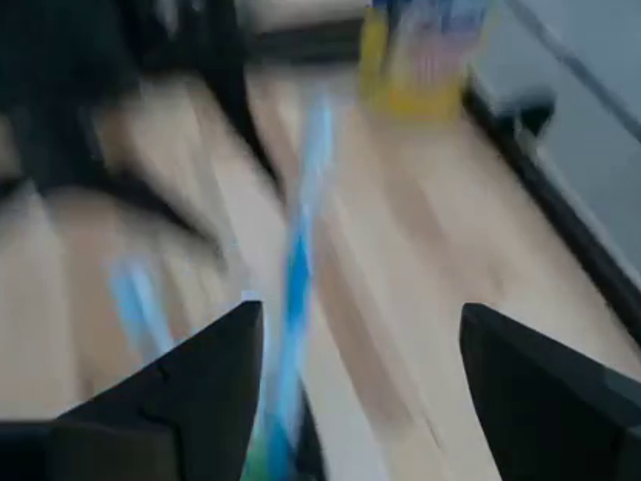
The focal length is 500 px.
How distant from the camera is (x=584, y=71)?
2.149m

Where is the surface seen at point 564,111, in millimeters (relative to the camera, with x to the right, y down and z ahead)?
(971, -513, 1976)

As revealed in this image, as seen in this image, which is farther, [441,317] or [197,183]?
[197,183]

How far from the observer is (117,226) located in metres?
0.398

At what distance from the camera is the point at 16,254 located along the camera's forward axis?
1.227 ft

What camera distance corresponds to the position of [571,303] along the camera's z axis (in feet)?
1.333

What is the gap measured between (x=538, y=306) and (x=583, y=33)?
95.29 inches

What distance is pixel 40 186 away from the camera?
198mm

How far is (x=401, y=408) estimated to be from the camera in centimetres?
34.4

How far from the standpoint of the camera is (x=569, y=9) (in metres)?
2.426

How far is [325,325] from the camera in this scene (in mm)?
372

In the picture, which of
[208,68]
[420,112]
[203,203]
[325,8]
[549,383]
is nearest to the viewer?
[549,383]

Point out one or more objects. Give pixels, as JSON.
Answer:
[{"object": "brush", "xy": [295, 251]}]

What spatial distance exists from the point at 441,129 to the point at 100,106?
374mm

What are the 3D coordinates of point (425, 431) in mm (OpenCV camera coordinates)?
(71, 129, 337)

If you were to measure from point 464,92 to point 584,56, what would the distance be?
2097mm

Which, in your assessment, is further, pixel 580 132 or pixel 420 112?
pixel 580 132

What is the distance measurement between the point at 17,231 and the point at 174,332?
15.4cm
